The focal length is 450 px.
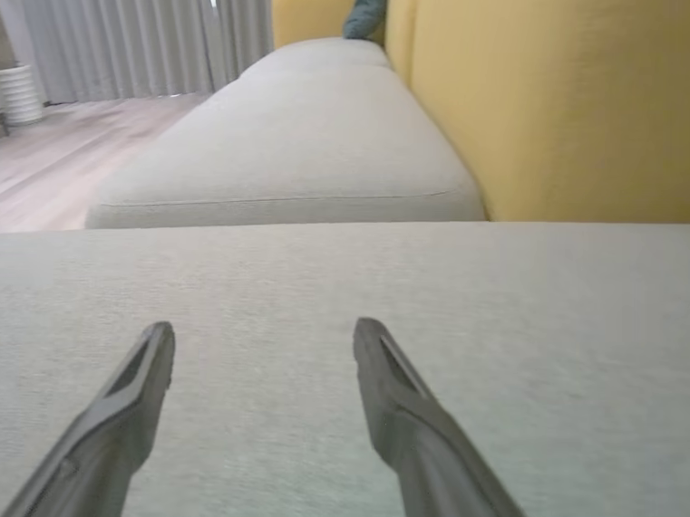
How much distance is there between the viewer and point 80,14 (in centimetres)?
324.8

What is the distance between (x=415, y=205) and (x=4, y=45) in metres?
3.565

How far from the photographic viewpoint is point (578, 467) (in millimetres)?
186

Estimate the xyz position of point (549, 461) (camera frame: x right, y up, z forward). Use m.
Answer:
(0.080, -0.081, 0.188)

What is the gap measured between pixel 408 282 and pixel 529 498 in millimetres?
151

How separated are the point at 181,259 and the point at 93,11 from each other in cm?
391.1

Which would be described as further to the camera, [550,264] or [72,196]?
[72,196]

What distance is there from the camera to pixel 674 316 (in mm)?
277

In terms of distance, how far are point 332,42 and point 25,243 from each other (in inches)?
88.79

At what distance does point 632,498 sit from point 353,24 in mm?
2374

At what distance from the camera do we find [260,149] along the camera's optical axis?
26.15 inches

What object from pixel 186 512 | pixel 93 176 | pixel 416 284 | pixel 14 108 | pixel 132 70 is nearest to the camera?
pixel 186 512

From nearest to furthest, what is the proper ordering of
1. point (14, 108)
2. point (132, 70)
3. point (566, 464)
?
point (566, 464) < point (14, 108) < point (132, 70)

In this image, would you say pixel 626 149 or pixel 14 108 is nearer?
pixel 626 149

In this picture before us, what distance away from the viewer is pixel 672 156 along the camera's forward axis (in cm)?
49.2

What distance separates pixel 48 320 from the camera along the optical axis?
10.16 inches

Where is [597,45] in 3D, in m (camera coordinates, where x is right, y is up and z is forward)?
(0.227, 0.193, 0.467)

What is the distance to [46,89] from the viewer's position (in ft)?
11.345

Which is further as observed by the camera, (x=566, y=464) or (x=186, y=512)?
(x=566, y=464)

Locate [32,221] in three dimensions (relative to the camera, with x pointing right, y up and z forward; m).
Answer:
(-1.050, 0.135, 1.360)

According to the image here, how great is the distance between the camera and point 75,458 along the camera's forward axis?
6.3 cm

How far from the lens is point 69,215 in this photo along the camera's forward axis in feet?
4.651

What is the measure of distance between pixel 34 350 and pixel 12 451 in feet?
0.246
